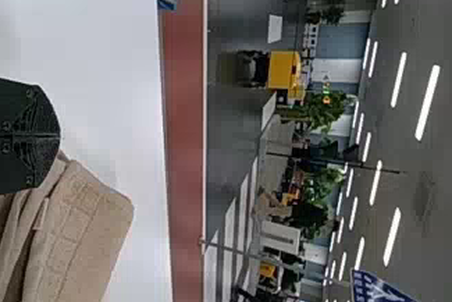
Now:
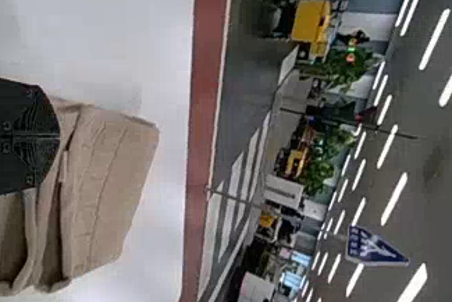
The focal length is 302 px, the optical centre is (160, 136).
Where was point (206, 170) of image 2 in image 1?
[199, 221]
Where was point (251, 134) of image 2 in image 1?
[240, 180]
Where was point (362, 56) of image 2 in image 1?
[337, 97]
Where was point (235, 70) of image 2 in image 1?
[218, 119]
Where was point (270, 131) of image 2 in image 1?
[259, 176]
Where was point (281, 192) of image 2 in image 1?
[278, 238]
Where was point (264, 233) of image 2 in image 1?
[267, 283]
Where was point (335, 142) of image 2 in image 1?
[326, 181]
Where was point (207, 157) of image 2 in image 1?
[199, 208]
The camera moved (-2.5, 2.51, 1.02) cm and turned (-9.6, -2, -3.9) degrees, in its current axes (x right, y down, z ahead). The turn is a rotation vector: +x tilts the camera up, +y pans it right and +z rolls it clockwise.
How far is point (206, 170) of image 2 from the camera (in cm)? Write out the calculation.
In image 1: (199, 221)
Lens distortion: small
Corrected for the turn = (199, 221) rotated by (9.6, 2, 3.9) degrees = (204, 171)
Disparity in x = 204 - 206 = -2 px, too small to triangulate
Depth by eye ≈ 357.9 cm
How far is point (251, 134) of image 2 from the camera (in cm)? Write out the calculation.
In image 1: (240, 180)
Lens distortion: small
Corrected for the turn = (240, 180) rotated by (9.6, 2, 3.9) degrees = (249, 135)
Disparity in x = 249 - 251 = -2 px, too small to triangulate
Depth by eye ≈ 508.5 cm
